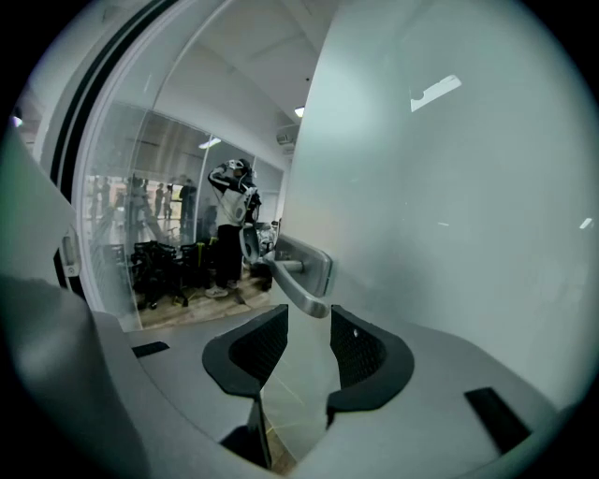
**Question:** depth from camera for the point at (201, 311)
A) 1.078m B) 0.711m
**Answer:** A

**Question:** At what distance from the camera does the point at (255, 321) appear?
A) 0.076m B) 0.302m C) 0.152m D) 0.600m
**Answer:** A

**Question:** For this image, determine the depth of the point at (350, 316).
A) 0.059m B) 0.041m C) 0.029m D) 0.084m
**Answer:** D

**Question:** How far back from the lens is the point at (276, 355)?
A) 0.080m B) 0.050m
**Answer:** A

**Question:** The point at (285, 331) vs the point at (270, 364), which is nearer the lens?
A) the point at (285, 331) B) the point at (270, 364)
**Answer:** B

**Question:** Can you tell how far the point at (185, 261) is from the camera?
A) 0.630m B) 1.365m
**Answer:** B

